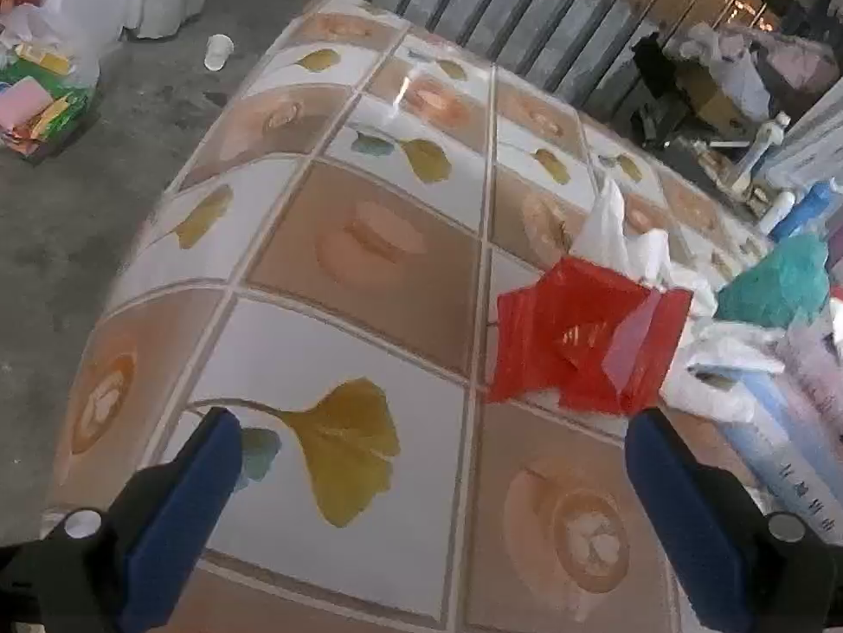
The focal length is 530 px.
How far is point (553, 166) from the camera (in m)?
0.398
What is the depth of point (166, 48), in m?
1.134
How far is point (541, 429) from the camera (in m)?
0.202
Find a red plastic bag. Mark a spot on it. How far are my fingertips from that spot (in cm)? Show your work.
Where the fingertips would meet: pixel (425, 415), depth: about 13.1 cm
Red plastic bag: pixel (588, 333), depth: about 21.6 cm
Forward = object depth - fingertip depth = 21.6 - 13.1 = 8.5 cm
Right of the fingertips: about 6.9 cm
Down from the fingertips: about -1.1 cm
Distance = sqrt(forward^2 + right^2 + down^2) = sqrt(8.5^2 + 6.9^2 + (-1.1)^2) = 11.0 cm
